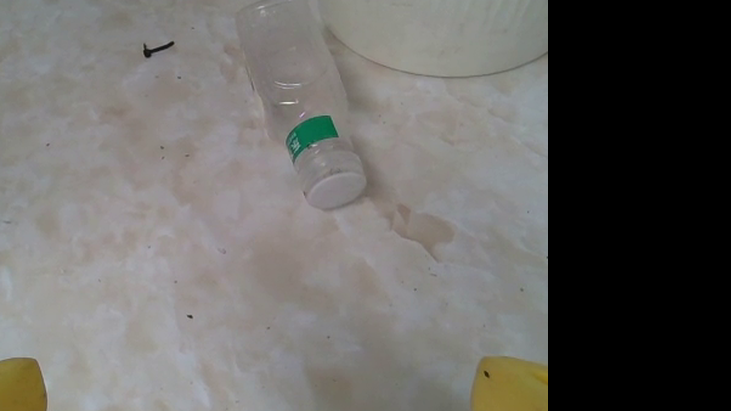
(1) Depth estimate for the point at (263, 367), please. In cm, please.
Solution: 27 cm
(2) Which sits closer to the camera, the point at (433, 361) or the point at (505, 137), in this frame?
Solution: The point at (433, 361)
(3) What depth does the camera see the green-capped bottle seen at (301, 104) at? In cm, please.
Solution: 31 cm
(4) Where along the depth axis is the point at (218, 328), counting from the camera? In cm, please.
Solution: 28 cm
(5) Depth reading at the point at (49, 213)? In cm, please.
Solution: 34 cm
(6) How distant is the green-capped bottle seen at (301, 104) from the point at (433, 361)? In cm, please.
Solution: 17 cm
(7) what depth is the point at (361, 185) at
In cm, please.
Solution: 30 cm
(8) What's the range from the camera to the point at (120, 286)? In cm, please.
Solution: 30 cm
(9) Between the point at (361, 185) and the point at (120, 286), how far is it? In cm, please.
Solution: 16 cm
